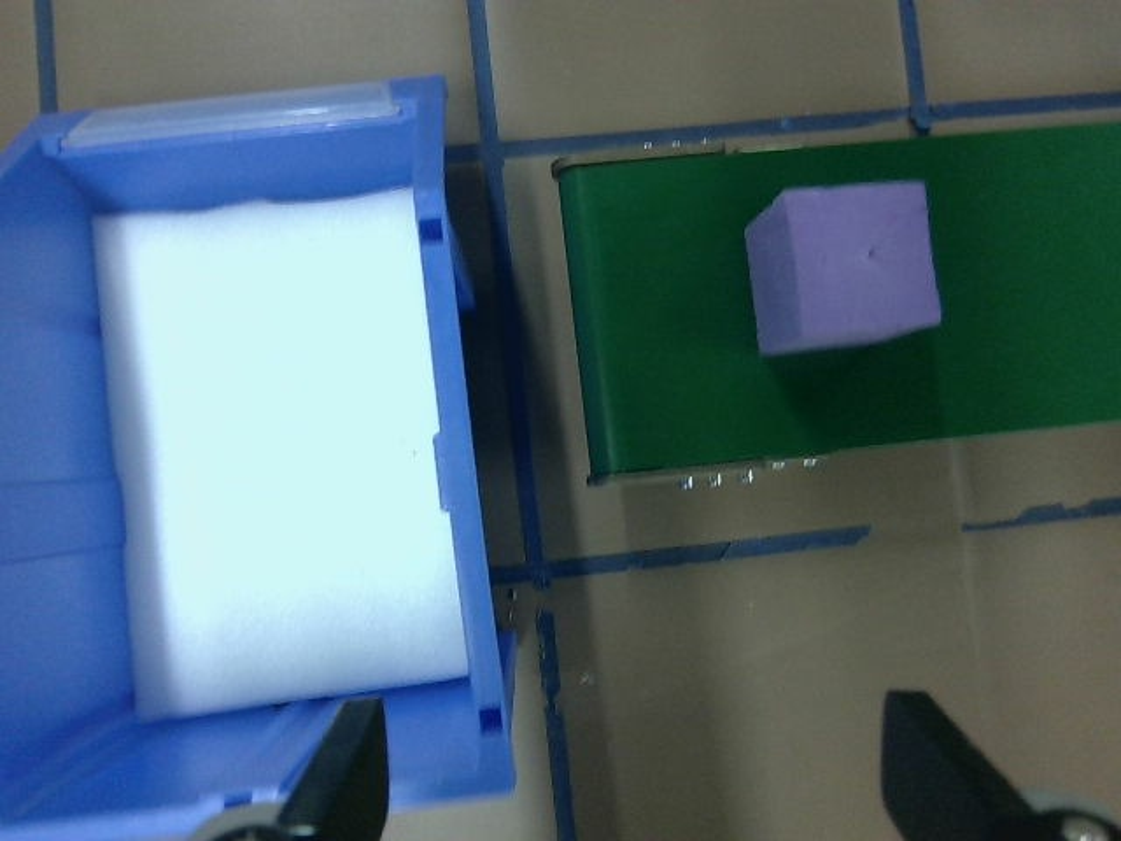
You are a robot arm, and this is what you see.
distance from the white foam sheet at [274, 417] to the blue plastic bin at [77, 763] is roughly 0.172 metres
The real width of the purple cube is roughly 0.076 metres.
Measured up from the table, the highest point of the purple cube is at 0.110 metres.
